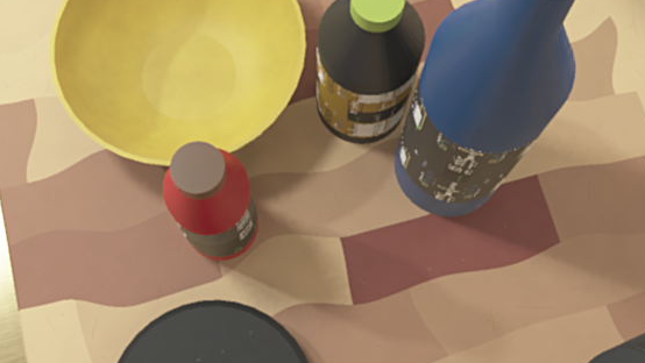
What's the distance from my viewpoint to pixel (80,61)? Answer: 60.2cm.
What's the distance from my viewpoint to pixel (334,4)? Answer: 52.3cm.
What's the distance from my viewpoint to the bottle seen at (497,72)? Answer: 40.2cm.
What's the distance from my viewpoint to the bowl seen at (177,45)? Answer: 63.8cm.
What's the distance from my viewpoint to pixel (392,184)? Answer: 61.6cm.
